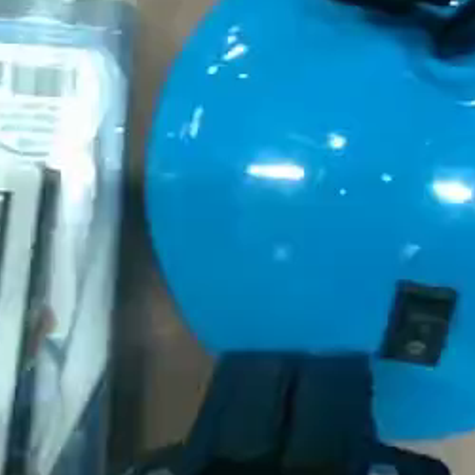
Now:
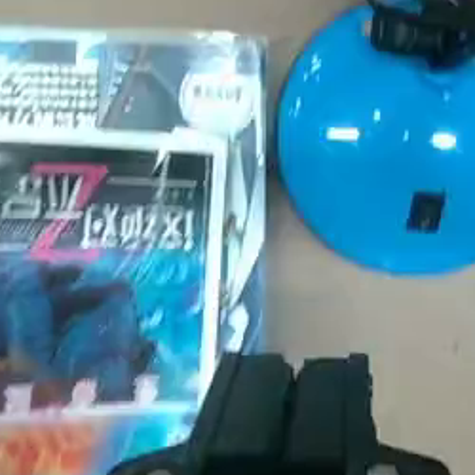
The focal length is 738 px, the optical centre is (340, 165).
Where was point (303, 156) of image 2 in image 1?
[194, 211]
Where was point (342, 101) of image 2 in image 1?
[275, 109]
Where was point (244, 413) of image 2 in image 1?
on the gripper
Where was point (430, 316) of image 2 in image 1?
out of view
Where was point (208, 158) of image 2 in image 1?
out of view
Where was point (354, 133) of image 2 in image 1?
[293, 171]
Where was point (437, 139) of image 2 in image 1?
[443, 186]
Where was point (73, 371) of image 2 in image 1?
out of view
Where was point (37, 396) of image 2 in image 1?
out of view
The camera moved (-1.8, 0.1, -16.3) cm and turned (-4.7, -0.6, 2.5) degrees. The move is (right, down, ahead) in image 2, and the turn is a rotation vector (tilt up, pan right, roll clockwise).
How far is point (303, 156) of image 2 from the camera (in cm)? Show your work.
Same point in image 1: (194, 211)
Lens distortion: small
Corrected for the turn = (194, 211) rotated by (4.7, 0.6, -2.5) degrees = (203, 157)
Parallax in x = 203 - 303 = -100 px
Pixels from centre = 203 - 340 = -137 px
Depth = (focal length * move right - pixels from centre * move ahead) / parallax = (738 * (-1.8) - (-137) * (-16.3)) / (-100) = (-1328.4 - 2233.1) / (-100) = -3561.5 / (-100) = 35.6 cm
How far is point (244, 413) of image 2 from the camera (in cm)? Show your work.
Same point in image 1: it moves with the camera, so can't triangulate
Depth ~ 11.5 cm
